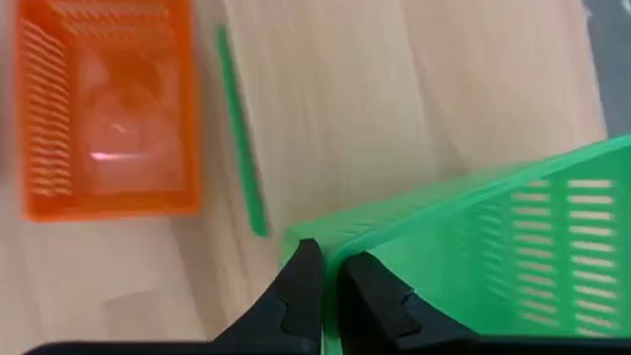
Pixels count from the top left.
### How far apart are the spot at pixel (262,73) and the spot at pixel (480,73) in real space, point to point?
Roughly 0.118 m

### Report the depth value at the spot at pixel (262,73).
Roughly 0.190 m

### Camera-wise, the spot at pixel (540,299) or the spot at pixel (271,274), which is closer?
The spot at pixel (540,299)

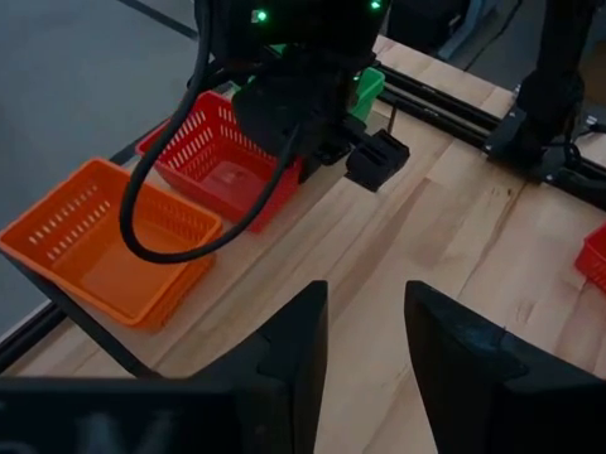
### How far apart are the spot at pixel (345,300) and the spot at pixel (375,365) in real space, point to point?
Roughly 0.092 m

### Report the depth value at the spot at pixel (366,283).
Roughly 0.555 m

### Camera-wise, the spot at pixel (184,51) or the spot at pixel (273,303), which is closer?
The spot at pixel (273,303)

